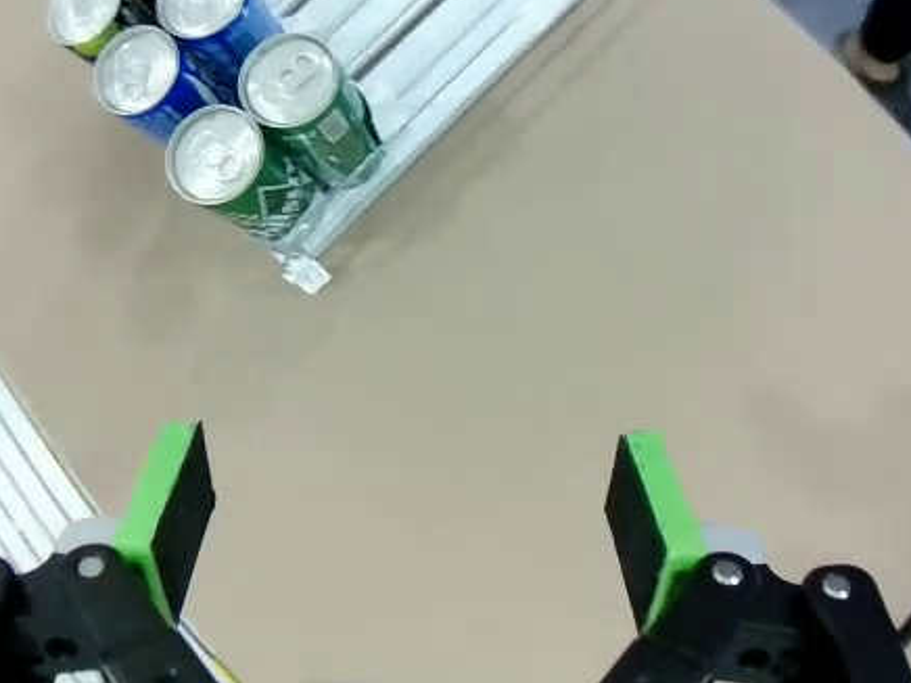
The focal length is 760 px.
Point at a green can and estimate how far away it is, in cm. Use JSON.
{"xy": [295, 86], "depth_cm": 37.2}
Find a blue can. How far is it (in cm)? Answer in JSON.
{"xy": [212, 7], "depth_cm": 38.8}
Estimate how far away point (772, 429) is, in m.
0.429
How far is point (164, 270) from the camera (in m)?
0.517
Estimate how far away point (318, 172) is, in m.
0.444
